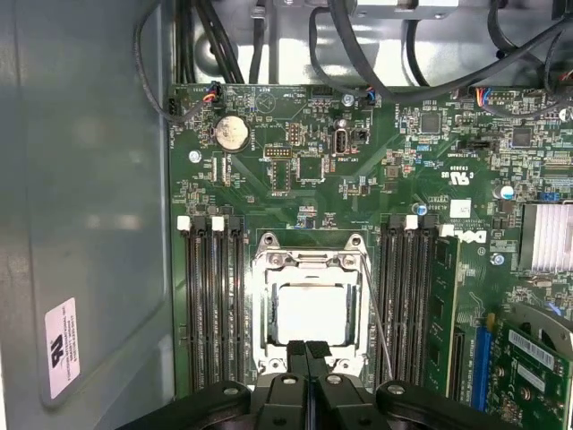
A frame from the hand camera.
Estimate depth: point 328,67. Use a full sentence. As far as I can tell, point 328,67 is 232 mm from the camera.
Checking: how far is point 452,95 from my camera right now? Use a full sentence. Measured from the camera, point 452,95 is 221 mm away.
Depth estimate for point 257,303, please. Use a full sentence. The camera is separated from point 257,303 by 234 mm.
does the camera sit more than 100 mm from point 464,237 yes
